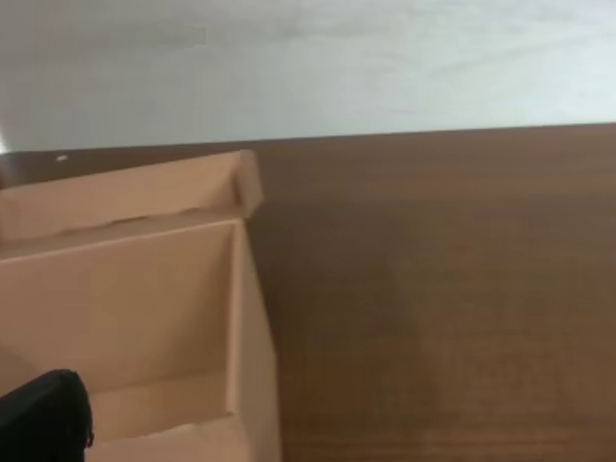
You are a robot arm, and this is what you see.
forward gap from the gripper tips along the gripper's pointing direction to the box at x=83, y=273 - 177 millimetres
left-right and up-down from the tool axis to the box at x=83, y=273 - 151 millimetres to the left / 94 millimetres down
